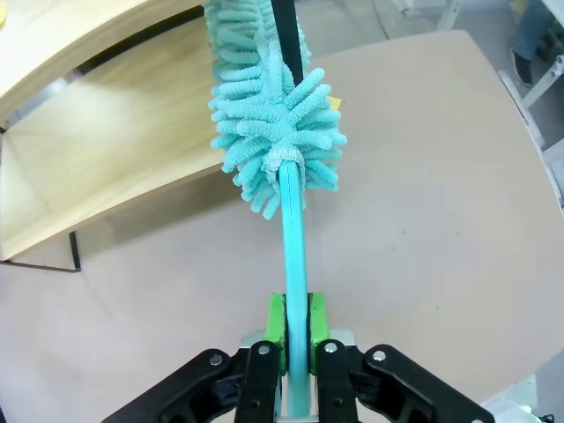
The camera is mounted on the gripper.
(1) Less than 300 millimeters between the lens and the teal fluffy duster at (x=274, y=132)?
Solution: yes
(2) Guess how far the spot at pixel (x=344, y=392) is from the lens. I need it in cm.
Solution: Depth: 8 centimeters.
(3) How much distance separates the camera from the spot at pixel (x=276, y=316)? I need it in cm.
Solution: Somewhere near 12 centimeters.
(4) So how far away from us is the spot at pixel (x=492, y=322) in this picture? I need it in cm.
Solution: It's about 34 centimeters away.
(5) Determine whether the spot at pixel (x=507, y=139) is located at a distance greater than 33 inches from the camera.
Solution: no
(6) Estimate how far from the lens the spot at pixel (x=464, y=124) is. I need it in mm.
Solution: It's roughly 396 millimeters from the lens.
